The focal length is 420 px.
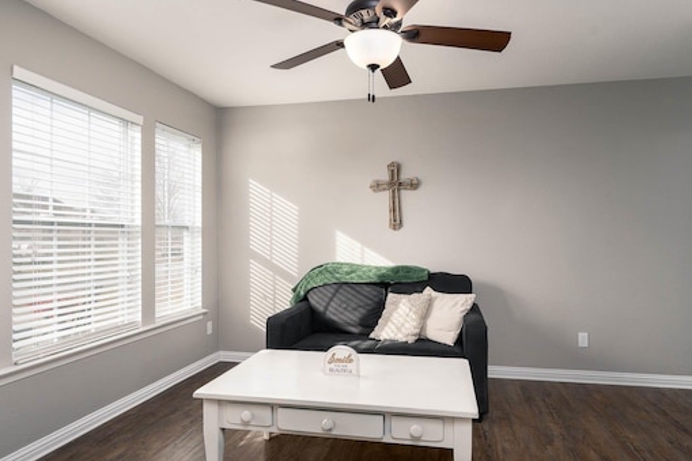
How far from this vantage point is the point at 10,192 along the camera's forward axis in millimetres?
2372

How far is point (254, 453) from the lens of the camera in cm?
238

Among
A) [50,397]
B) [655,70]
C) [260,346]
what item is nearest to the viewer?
[50,397]

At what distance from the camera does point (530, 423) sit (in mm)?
2648

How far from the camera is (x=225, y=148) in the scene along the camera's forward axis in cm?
430

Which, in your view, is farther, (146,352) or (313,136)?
(313,136)

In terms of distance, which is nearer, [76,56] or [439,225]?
[76,56]

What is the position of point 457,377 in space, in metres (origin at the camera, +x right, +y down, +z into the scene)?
(0.57, 0.75, 2.05)

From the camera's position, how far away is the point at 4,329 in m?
2.33

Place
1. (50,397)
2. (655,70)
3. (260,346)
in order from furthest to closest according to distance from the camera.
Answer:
(260,346) > (655,70) > (50,397)

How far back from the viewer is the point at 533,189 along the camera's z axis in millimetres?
3541

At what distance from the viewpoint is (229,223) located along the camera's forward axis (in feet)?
13.9

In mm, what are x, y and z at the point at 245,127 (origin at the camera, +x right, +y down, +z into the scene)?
(-983, -1020, 4245)

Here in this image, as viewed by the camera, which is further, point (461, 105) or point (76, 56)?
point (461, 105)

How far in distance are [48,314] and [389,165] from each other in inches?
107

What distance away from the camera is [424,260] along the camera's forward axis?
375 cm

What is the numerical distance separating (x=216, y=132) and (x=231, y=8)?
1.99 metres

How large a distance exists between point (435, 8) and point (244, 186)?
2.53 meters

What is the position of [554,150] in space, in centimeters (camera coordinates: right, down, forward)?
(181, -69, 351)

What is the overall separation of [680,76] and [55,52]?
4505 mm

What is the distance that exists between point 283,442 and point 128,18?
2703 millimetres

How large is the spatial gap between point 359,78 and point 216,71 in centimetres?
112

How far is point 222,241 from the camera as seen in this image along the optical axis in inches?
168
